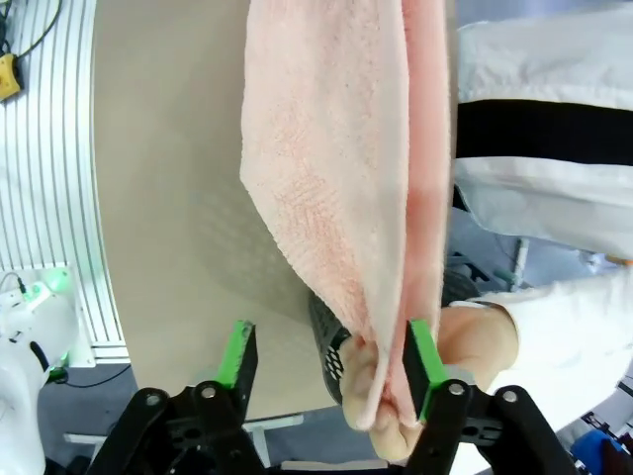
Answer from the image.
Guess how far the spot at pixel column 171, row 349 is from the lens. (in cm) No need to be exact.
approximately 57 centimeters

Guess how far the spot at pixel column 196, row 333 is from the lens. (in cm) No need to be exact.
approximately 57 centimeters

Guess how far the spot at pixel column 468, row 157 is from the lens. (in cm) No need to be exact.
approximately 57 centimeters

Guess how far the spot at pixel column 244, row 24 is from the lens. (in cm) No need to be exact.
approximately 45 centimeters

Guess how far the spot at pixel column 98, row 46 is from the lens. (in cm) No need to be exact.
approximately 40 centimeters

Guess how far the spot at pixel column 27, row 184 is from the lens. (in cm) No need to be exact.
approximately 54 centimeters

